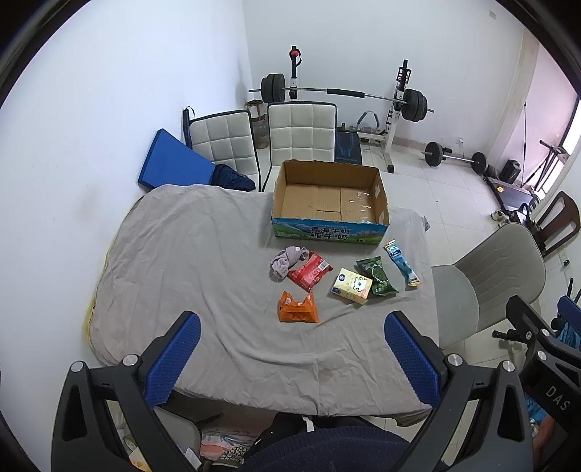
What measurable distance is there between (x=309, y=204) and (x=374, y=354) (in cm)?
51.8

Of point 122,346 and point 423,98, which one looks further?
point 423,98

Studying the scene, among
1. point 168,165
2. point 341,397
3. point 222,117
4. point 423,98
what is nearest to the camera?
point 341,397

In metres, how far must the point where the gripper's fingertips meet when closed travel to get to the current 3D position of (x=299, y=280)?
0.48

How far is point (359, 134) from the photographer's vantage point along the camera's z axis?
2.12 metres

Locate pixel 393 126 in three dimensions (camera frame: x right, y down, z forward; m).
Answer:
(1.003, -1.185, 1.821)

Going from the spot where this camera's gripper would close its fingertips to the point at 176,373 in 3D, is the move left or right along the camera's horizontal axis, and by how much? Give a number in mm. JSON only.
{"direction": "left", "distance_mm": 58}

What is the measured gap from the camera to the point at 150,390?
6.2cm

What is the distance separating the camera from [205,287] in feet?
1.98

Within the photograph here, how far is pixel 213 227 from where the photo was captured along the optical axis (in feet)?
2.36

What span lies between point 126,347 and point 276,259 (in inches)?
21.72

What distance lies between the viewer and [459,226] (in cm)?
158.3

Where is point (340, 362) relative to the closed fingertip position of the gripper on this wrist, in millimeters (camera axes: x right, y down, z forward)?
(118, 257, 360)

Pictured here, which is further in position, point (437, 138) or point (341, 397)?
point (437, 138)

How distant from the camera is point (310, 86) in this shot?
5.970 feet

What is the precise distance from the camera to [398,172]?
194.8cm

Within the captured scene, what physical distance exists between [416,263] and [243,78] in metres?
2.12

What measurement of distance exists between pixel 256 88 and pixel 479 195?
2743mm

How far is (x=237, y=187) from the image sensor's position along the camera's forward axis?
120.3 centimetres

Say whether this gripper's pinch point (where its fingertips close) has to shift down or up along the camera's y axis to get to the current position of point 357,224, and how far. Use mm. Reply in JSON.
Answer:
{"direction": "up", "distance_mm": 92}

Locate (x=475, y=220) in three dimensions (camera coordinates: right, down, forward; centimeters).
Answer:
(177.2, -24.0, 161.7)

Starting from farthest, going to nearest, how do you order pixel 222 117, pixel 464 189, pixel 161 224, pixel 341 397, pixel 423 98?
pixel 464 189, pixel 423 98, pixel 222 117, pixel 161 224, pixel 341 397

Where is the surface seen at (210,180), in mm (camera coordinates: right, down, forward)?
(-473, -370, 1175)

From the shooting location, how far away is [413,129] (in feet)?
6.62

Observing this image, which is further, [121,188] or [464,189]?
[464,189]

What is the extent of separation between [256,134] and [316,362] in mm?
2206

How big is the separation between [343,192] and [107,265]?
94.1 centimetres
